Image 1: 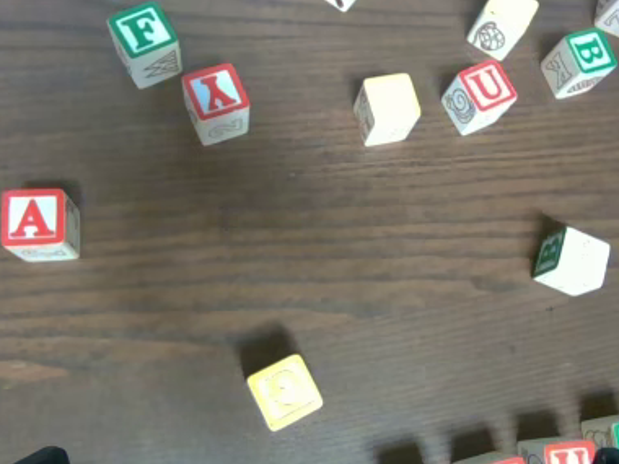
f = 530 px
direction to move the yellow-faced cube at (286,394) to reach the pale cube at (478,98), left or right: right
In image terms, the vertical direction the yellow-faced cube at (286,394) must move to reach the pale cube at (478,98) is up.
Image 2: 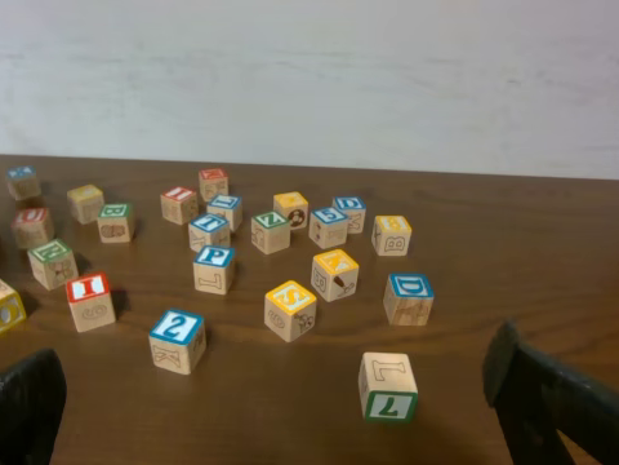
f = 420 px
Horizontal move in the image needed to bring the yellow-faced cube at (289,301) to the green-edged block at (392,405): right.
